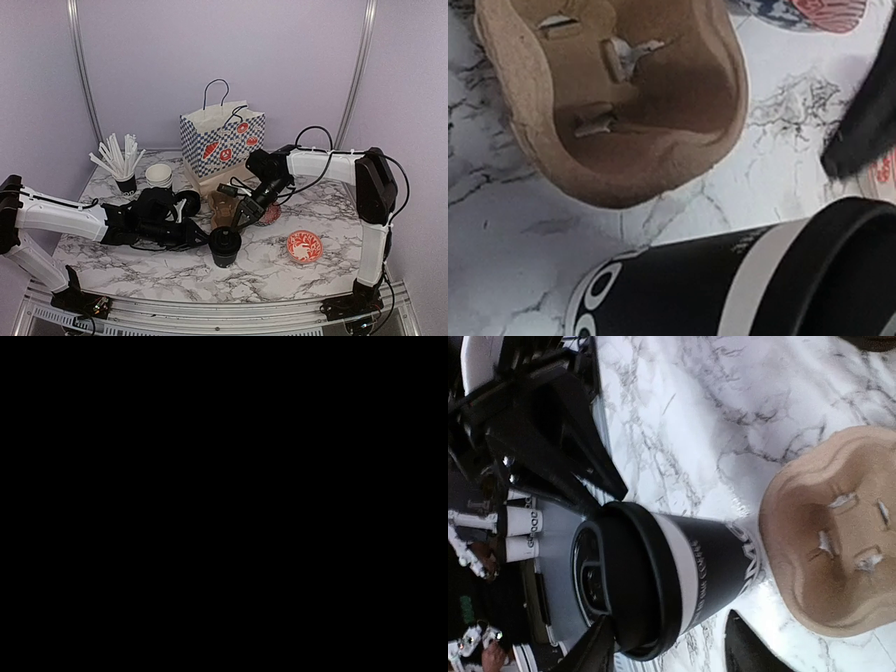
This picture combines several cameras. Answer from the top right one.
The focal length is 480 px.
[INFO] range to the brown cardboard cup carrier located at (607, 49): 20.1 centimeters
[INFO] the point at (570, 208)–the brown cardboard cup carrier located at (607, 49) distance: 6.8 centimeters
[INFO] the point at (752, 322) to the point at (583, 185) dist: 6.7 centimeters
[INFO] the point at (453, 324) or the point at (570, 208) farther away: The point at (570, 208)
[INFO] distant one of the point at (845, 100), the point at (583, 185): The point at (845, 100)
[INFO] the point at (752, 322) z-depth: 9.5 centimeters
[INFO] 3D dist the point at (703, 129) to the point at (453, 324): 11.6 centimeters
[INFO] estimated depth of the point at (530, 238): 17.3 centimeters
